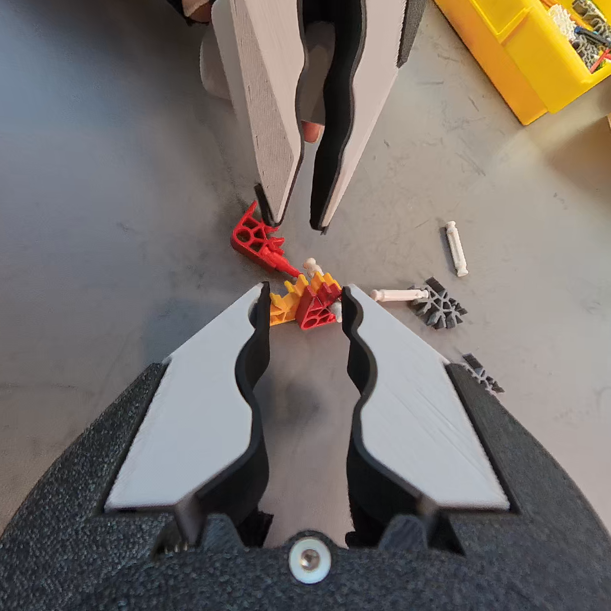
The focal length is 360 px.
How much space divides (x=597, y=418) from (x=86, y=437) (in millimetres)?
277

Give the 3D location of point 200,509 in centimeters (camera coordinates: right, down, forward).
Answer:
(-1.8, 3.6, 6.2)

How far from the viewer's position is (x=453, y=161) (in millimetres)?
247

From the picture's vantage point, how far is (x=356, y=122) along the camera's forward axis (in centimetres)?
13.6

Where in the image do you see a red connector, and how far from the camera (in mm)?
[254, 236], 162 mm

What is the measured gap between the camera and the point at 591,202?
30.0 centimetres

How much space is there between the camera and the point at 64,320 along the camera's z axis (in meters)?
0.130

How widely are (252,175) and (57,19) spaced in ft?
0.339

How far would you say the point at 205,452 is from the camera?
70 millimetres

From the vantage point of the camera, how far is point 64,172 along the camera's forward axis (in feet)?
0.484

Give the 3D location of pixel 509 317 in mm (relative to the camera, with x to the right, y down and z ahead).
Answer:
(125, 9, 221)

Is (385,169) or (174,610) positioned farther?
(385,169)

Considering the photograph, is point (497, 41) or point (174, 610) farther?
point (497, 41)

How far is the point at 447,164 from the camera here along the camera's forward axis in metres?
0.243

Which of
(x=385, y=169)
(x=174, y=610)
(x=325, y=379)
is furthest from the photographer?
(x=385, y=169)

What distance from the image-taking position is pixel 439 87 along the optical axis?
0.876 ft

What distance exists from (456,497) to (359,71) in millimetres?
135
